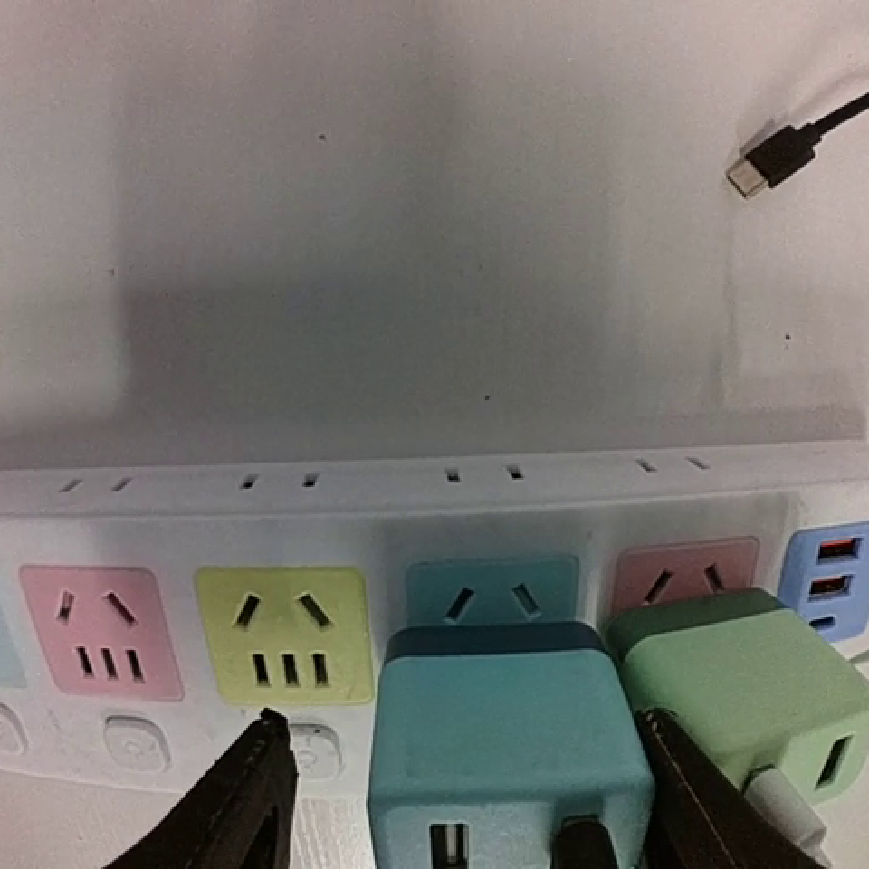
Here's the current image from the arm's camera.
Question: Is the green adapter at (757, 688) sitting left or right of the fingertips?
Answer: right

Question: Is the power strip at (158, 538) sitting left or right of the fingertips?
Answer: left

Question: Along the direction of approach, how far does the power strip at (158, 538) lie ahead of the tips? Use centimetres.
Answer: 3

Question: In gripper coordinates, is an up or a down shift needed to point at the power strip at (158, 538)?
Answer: up

